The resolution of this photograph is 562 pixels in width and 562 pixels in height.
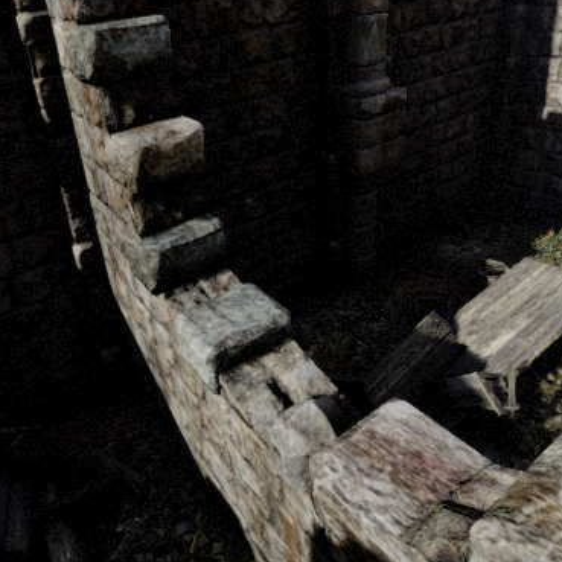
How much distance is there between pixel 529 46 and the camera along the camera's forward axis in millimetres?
9809

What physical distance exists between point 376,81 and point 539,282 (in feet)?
12.5

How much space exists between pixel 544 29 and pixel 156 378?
32.1 feet

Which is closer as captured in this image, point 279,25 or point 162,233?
point 162,233

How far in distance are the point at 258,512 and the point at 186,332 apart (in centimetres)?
164

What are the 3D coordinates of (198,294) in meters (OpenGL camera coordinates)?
(-0.80, -0.11, -4.62)

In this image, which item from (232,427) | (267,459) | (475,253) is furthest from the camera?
(475,253)

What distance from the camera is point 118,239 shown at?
5273mm

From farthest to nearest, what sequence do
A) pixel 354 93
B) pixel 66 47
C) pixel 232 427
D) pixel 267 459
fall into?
pixel 354 93 > pixel 66 47 > pixel 232 427 > pixel 267 459

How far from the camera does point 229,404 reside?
4045mm

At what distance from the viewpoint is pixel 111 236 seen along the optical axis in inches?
215

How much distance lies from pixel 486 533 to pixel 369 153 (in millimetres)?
6412

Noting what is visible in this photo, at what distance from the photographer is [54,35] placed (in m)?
4.78

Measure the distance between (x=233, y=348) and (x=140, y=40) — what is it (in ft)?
9.43

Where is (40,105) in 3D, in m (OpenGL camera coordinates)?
(-2.68, 1.94, -5.07)

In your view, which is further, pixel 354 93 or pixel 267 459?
pixel 354 93

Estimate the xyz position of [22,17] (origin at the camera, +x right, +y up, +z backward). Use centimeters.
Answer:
(-265, 269, -455)

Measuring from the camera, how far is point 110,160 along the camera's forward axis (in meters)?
4.49

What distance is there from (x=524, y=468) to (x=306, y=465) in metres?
3.42

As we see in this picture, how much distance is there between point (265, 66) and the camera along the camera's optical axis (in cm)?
685

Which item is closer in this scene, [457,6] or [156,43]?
[156,43]

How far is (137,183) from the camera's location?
421cm

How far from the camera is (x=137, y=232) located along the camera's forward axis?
14.9 ft
